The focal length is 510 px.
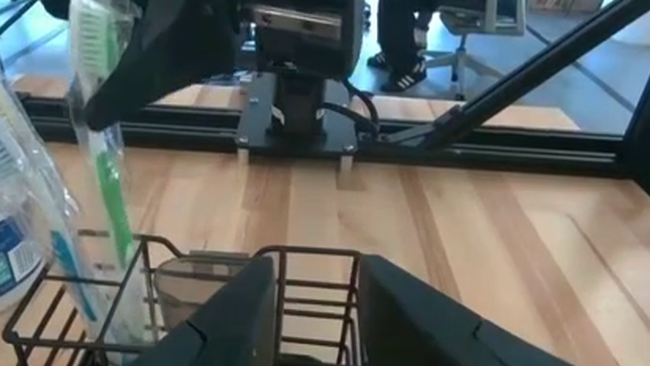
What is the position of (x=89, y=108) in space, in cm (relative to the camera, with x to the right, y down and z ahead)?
(-9.4, -3.0, 19.6)

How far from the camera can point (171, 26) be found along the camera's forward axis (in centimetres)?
20.9

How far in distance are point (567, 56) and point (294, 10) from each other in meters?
0.350

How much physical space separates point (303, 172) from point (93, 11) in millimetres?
342

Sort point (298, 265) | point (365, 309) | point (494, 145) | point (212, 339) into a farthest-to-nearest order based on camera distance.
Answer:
point (494, 145), point (298, 265), point (365, 309), point (212, 339)

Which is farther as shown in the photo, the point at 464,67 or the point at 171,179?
the point at 464,67

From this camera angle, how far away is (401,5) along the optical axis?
2.560 meters

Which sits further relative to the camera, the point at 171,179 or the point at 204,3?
the point at 171,179

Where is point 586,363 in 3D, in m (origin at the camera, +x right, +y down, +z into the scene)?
(0.167, 0.116, 0.346)

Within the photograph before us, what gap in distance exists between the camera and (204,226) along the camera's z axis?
42.8 centimetres

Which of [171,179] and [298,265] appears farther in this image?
[171,179]

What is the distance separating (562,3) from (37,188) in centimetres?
458.8

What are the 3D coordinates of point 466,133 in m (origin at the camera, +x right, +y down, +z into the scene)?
(0.142, -0.051, 0.535)

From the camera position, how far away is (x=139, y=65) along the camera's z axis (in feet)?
0.671

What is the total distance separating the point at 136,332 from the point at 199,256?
0.161ft

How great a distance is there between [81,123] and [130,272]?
7.7cm

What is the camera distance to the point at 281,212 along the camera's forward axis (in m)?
0.457

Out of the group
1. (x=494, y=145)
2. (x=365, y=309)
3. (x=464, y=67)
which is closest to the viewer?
(x=365, y=309)

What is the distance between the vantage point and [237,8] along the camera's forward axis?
0.236 metres

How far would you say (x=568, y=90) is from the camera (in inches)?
125.16

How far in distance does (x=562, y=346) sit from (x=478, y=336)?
0.328 meters

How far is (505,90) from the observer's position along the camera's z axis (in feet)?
1.672

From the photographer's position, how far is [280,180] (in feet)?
1.644
